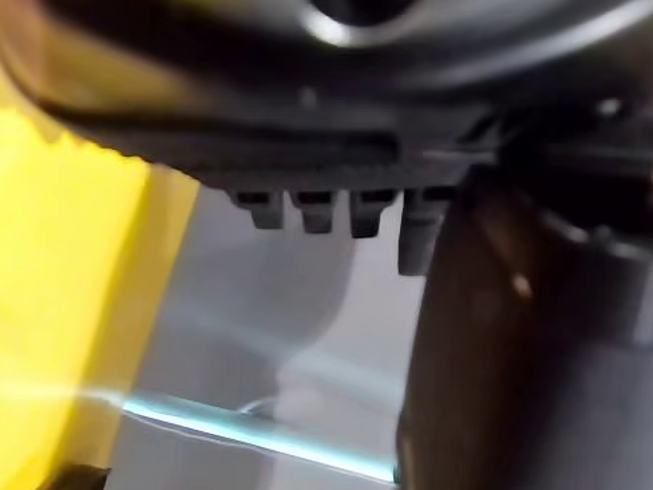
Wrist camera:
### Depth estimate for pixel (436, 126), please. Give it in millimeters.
The depth is 51 mm.

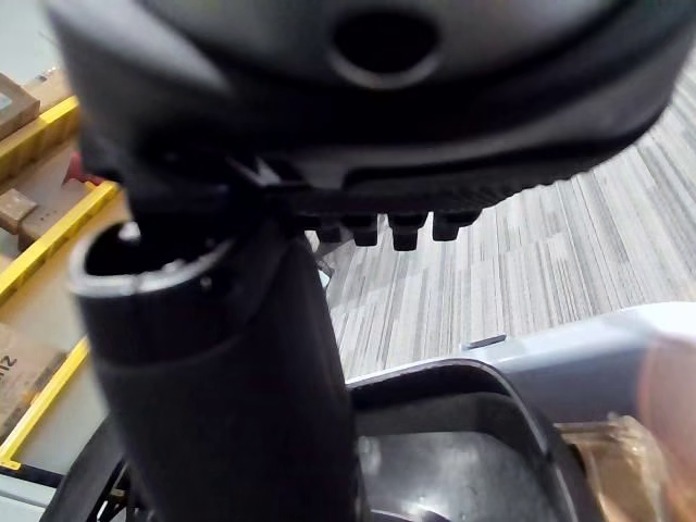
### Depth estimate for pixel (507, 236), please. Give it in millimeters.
The depth is 857 mm.

